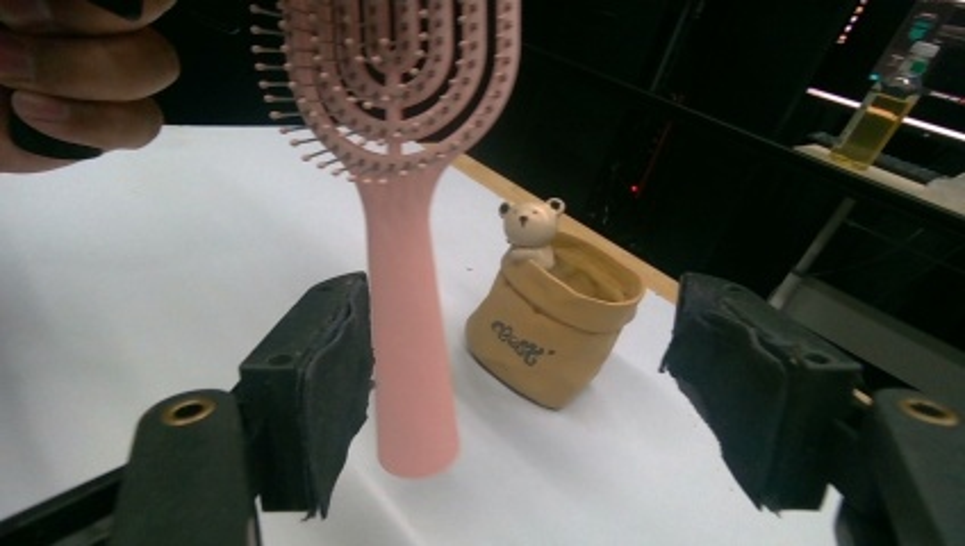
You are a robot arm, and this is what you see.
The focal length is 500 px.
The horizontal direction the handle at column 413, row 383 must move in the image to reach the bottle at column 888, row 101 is right.
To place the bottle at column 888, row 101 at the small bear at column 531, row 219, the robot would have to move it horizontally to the left in the image.
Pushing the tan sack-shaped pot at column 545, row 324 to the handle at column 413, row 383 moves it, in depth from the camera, closer
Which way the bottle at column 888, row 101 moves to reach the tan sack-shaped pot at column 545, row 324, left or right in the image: left.
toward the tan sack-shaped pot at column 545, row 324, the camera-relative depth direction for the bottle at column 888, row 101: closer
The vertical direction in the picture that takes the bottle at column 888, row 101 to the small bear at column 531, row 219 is down.
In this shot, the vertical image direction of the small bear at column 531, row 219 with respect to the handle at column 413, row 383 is up.
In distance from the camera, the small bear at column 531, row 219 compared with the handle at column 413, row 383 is farther.
